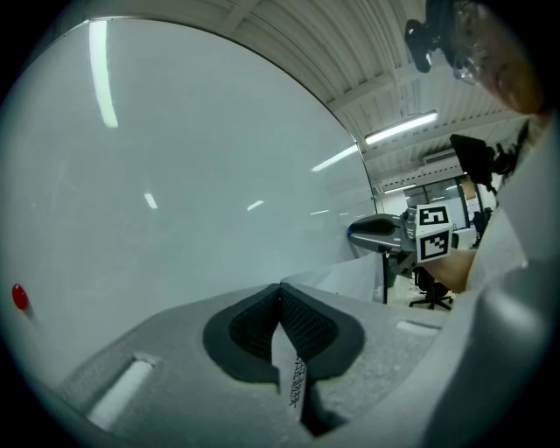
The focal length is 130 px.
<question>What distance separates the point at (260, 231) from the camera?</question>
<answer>~13.4 centimetres</answer>
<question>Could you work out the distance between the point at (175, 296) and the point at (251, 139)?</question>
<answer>~17.9 centimetres</answer>
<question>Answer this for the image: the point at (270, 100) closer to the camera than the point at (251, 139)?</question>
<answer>nope</answer>
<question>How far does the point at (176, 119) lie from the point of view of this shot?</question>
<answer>~9.0 centimetres</answer>
